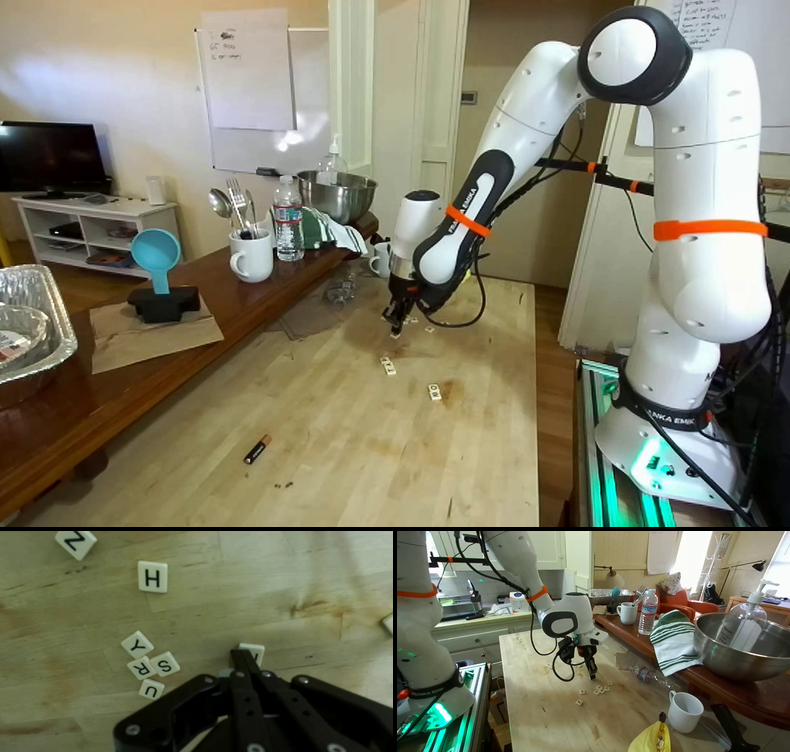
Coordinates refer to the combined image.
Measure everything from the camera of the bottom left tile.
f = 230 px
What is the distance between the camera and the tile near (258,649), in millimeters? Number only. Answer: 172
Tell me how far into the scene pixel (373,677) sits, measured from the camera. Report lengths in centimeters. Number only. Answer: 17.8
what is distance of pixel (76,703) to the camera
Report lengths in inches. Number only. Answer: 8.6
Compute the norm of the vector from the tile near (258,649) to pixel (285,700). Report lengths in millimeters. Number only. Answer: 78
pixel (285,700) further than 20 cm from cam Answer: No
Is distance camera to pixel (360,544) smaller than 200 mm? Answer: Yes
